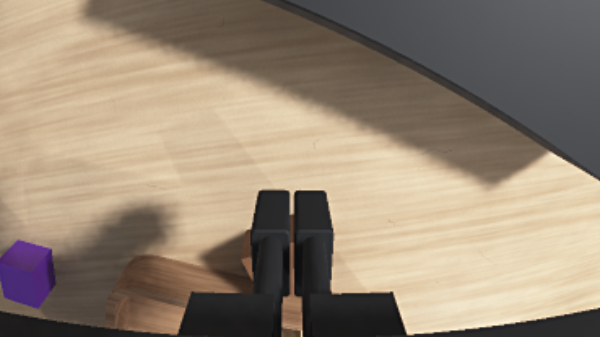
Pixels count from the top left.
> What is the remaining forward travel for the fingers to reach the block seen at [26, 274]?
36 millimeters
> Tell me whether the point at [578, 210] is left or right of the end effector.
right
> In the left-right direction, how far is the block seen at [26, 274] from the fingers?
140 millimeters to the left
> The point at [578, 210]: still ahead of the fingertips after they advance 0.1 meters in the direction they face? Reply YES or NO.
NO
